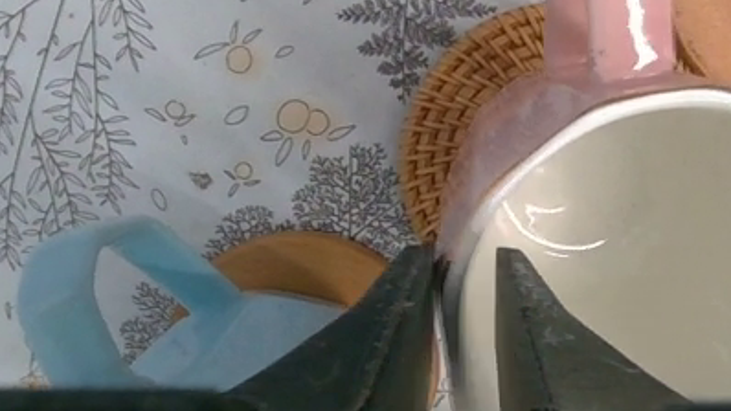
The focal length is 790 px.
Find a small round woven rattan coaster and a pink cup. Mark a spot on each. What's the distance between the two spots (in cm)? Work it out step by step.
Small round woven rattan coaster: at (494, 55), depth ≈ 24.1 cm
Pink cup: at (695, 221), depth ≈ 17.4 cm
Offset across the image ≈ 6.2 cm
Depth offset = 24.1 - 17.4 = 6.7 cm
Distance = √(offset across the image² + depth offset²) = √(6.2² + 6.7²) = 9.1 cm
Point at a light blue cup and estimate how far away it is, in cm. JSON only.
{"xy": [239, 331], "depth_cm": 20.2}
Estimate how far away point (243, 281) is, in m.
0.254
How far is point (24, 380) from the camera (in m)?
0.269
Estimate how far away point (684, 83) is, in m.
0.133
